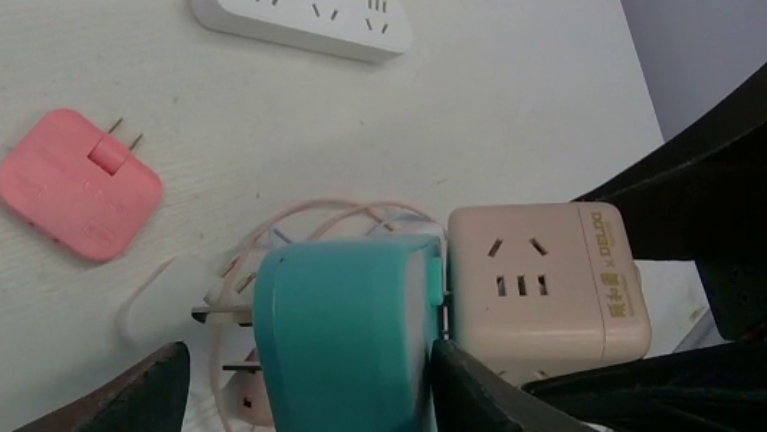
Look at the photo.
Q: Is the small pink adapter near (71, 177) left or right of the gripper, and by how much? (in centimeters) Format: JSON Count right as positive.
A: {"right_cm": -11.6}
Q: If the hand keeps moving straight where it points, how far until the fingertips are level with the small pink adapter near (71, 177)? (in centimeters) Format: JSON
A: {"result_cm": 11.9}
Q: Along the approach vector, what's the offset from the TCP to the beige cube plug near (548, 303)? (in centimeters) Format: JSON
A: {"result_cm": 2.0}
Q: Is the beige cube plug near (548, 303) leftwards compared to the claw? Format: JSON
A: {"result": false}
